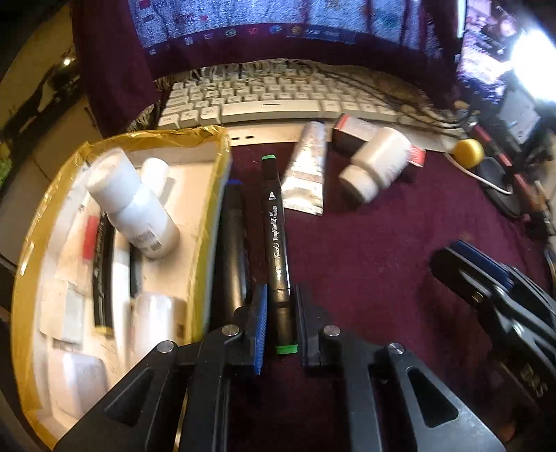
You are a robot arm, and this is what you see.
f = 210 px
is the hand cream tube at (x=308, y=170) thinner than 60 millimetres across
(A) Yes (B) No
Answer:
A
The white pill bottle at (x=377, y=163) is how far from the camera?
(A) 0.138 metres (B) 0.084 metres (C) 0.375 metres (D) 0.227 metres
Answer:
A
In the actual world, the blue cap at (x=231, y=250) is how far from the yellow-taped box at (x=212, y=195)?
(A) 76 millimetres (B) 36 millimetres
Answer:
B
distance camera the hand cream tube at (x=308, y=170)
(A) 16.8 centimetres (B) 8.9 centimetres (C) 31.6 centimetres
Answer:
A
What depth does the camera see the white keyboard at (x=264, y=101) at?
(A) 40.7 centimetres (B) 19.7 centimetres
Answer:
B
